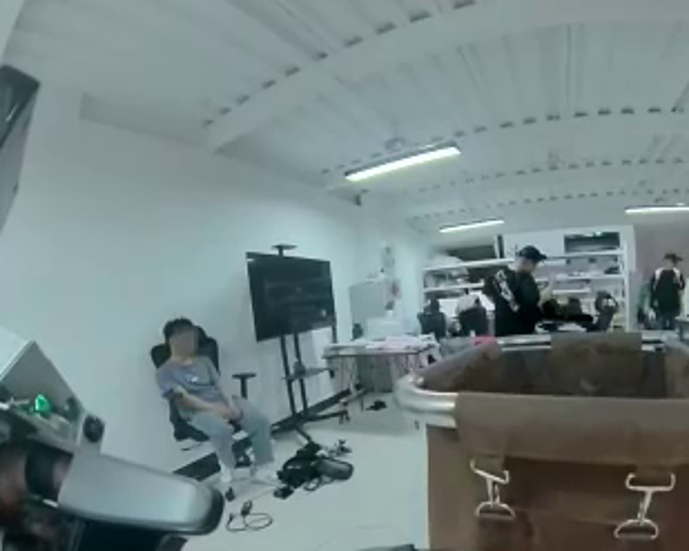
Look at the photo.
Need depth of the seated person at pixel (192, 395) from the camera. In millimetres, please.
2307 mm
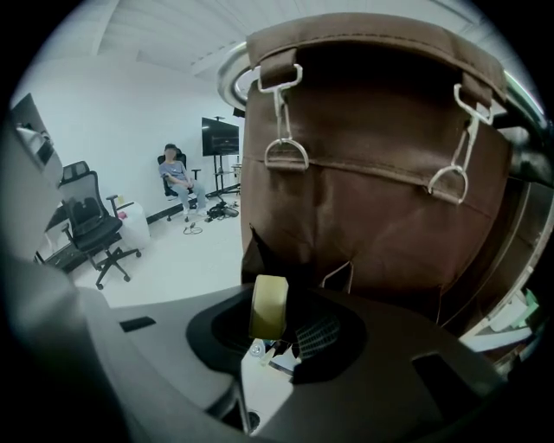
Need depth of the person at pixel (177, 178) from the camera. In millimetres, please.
1884 mm
